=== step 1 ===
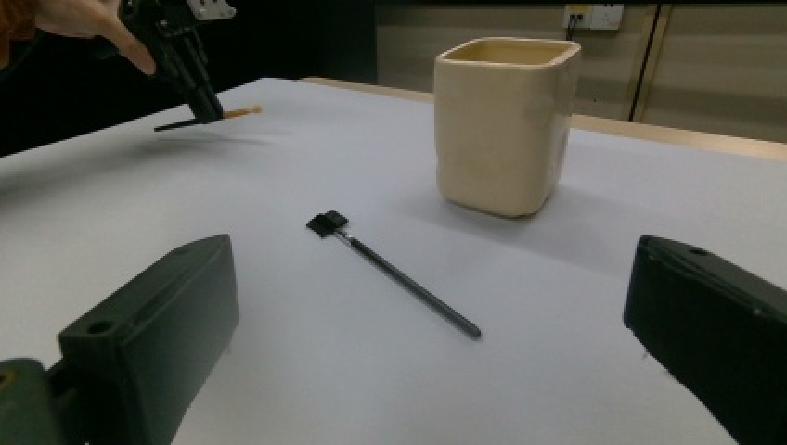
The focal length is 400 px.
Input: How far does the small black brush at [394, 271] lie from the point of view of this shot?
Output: Maybe 25.7 centimeters.
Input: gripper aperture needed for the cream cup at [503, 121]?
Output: roughly 9.6 centimeters
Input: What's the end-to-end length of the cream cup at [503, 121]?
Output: I make the cream cup at [503, 121] about 13.6 centimeters.
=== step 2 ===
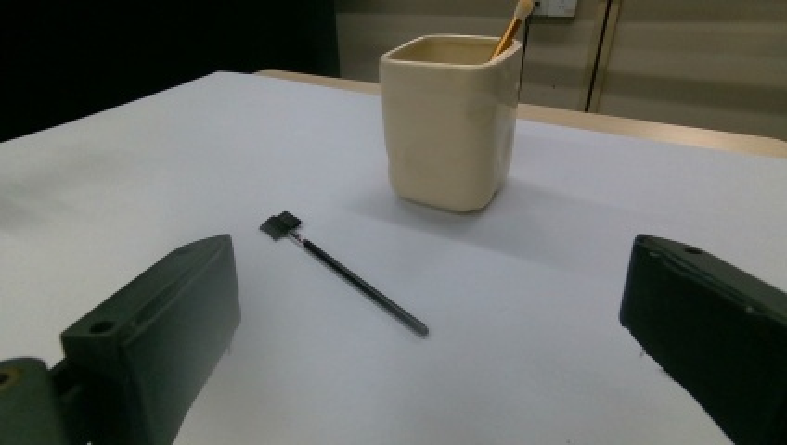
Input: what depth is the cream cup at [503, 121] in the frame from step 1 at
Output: About 25.6 centimeters from the camera.
